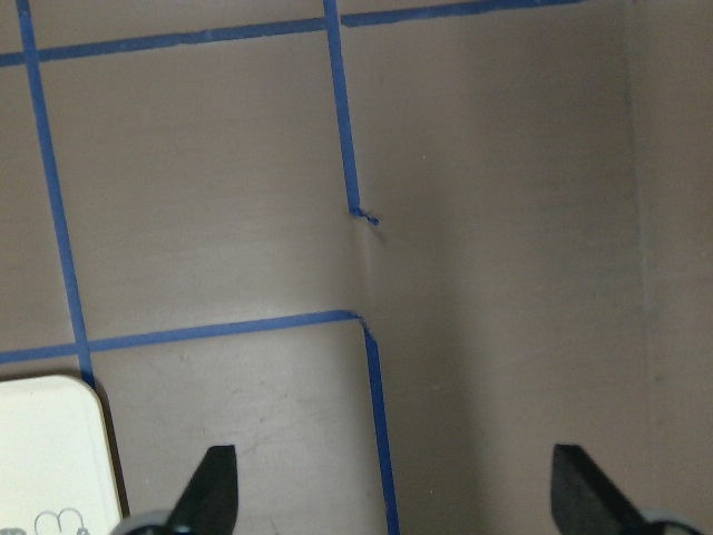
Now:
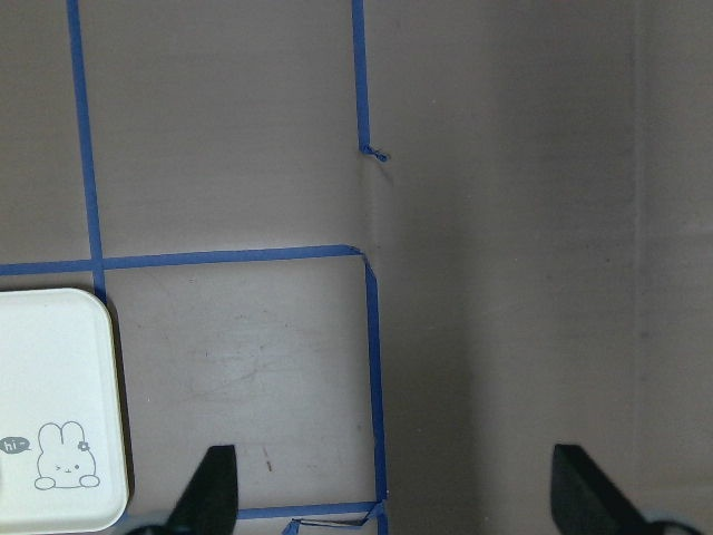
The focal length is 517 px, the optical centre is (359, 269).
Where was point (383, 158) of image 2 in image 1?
[375, 221]
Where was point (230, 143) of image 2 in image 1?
[212, 212]
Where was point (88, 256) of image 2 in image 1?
[72, 340]
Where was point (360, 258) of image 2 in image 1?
[358, 322]
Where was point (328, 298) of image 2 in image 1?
[327, 365]
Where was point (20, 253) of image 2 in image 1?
[1, 341]
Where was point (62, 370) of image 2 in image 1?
[55, 458]
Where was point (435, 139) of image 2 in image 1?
[428, 194]
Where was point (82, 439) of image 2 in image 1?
[81, 526]
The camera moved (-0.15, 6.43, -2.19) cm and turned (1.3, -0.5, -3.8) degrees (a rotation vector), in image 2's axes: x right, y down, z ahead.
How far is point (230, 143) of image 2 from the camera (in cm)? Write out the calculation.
Match in image 1: (212, 212)
Lens distortion: small
Without the rotation = (212, 212) rotated by (-1.3, 0.5, 3.8) degrees = (221, 215)
Shift in y = 215 − 143 = 72 px
Pixels from centre = 215 − 269 = -54 px
Depth = (focal length × move down − pixels from centre × move ahead) ÷ shift = (517 × 6.43 − (-54) × (-2.19)) ÷ 72 = (3324.31 − 118.26) ÷ 72 = 3206.05 ÷ 72 = 44.5 cm
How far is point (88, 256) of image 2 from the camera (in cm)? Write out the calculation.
Match in image 1: (72, 340)
Lens distortion: small
Without the rotation = (72, 340) rotated by (-1.3, 0.5, 3.8) degrees = (73, 333)
Shift in y = 333 − 256 = 77 px
Pixels from centre = 333 − 269 = 64 px
Depth = (focal length × move down − pixels from centre × move ahead) ÷ shift = (517 × 6.43 − 64 × (-2.19)) ÷ 77 = (3324.31 − (-140.16)) ÷ 77 = 3464.47 ÷ 77 = 45.0 cm
